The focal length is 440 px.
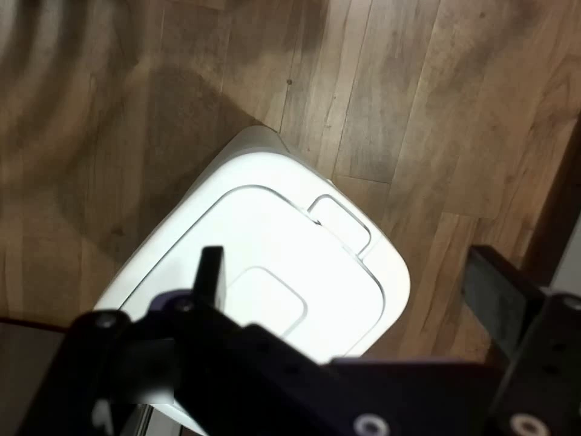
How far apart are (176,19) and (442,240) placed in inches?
33.45

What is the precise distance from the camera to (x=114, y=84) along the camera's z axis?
101.0 cm

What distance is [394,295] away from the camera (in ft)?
1.874

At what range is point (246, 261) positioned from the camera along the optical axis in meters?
0.544

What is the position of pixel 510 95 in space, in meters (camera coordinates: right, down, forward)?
(0.520, -0.291, 1.090)

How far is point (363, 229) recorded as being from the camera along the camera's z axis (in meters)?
0.549

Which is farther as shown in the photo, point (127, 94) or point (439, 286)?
point (439, 286)

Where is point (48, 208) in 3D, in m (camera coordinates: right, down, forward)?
(-0.609, -0.025, 1.083)

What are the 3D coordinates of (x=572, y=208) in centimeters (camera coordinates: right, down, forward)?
(67.5, -2.4, 111.0)

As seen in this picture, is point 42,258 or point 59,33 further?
point 42,258

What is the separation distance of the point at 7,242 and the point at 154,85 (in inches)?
22.02

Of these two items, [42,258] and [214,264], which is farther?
[42,258]

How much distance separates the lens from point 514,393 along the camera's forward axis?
7.8 cm

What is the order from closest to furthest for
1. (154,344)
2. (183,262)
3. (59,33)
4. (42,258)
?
1. (154,344)
2. (183,262)
3. (59,33)
4. (42,258)

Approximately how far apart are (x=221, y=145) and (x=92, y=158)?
0.315 m

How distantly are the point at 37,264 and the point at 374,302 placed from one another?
37.42 inches

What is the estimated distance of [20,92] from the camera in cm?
99.4

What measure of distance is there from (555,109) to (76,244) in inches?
48.50

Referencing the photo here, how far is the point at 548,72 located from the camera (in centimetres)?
108.1

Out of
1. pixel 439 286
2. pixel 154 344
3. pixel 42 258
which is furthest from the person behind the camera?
pixel 439 286

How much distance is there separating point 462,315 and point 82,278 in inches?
40.97

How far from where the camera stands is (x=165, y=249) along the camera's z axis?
54.5 cm

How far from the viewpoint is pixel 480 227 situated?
1.186m
